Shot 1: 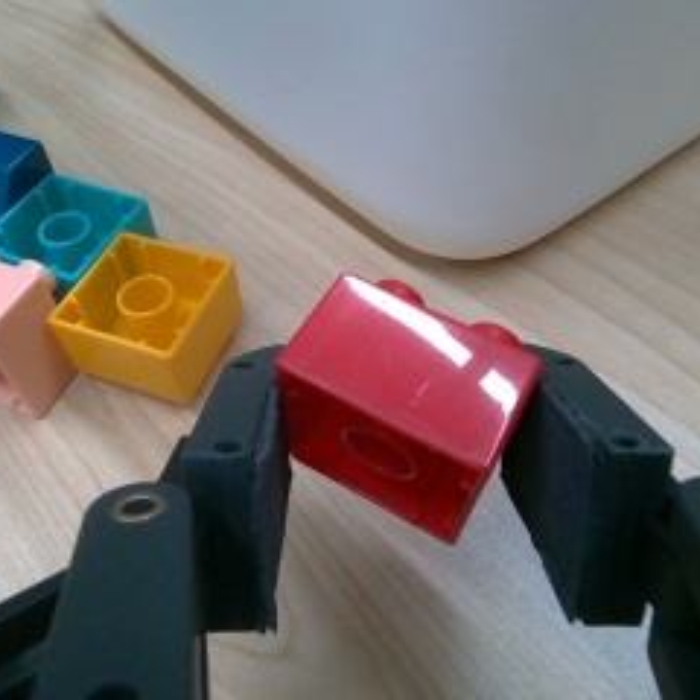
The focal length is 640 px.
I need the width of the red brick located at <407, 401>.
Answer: 1.2 inches
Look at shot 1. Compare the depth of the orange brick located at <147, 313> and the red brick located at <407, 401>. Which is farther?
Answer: the orange brick
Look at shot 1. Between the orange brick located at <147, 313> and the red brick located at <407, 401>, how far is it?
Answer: 3.2 inches
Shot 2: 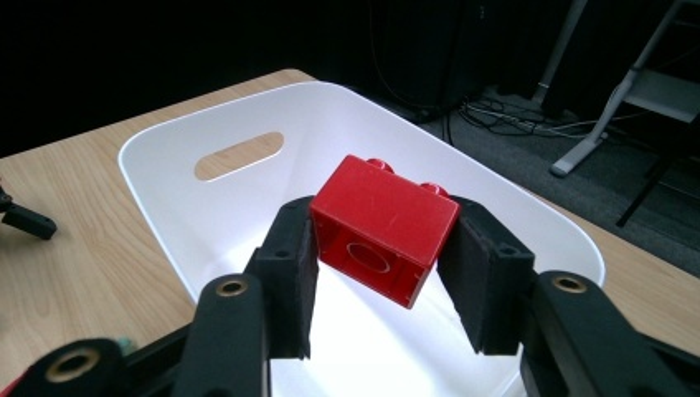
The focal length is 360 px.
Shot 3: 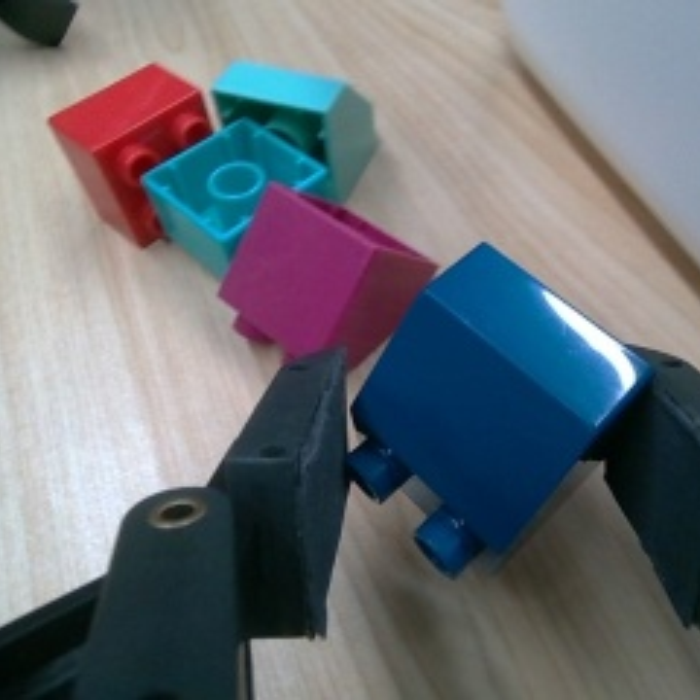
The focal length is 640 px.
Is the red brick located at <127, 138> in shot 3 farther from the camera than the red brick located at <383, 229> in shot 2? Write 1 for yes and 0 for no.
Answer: 1
